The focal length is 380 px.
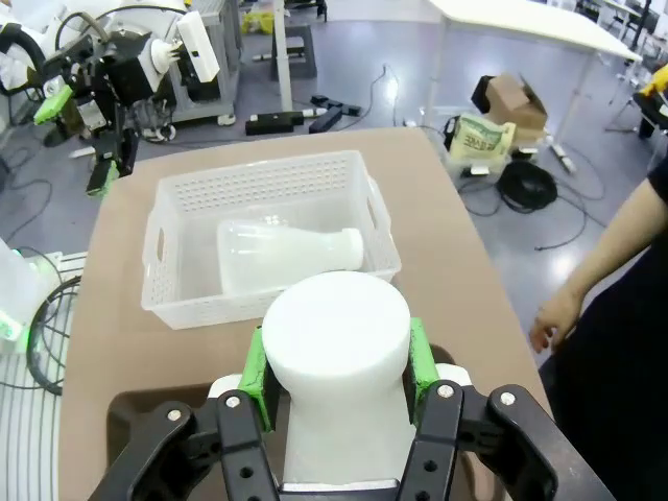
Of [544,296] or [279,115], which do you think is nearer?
[544,296]

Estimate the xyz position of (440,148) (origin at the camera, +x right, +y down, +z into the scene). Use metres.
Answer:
(0.536, -0.558, 1.818)

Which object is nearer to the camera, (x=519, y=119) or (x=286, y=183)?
(x=286, y=183)

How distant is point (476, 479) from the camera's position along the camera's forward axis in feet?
1.06

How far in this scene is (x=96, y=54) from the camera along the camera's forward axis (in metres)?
0.27

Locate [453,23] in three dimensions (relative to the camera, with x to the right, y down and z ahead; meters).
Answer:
(0.439, -0.873, 1.171)

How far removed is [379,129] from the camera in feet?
2.18

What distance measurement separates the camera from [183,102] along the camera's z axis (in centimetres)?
194.0

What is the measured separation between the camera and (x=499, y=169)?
5.664ft

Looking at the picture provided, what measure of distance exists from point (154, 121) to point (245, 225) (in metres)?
2.02

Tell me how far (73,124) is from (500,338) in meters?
2.74

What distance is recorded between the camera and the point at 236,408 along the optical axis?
10.1 centimetres

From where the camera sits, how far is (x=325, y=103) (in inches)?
86.30

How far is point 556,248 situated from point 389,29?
103.99 inches

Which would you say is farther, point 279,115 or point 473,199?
point 279,115

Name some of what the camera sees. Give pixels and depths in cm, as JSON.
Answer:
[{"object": "basket", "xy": [262, 188], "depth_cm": 52.6}]

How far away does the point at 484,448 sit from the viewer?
0.315ft

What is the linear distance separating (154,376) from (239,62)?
2593 mm
